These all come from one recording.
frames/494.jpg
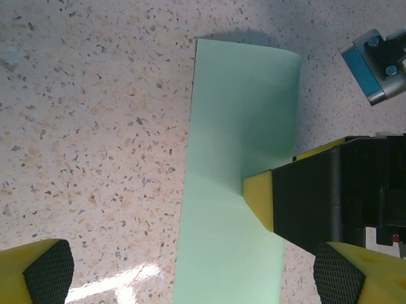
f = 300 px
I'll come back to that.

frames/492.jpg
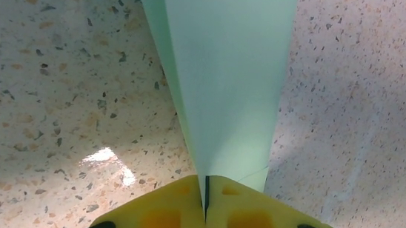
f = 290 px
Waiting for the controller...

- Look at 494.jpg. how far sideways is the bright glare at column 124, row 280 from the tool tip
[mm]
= left 41
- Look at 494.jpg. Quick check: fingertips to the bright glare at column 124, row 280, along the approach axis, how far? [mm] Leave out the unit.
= 54
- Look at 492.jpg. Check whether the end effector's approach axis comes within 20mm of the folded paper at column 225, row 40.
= No
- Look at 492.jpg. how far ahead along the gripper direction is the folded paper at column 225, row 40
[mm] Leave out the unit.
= 47
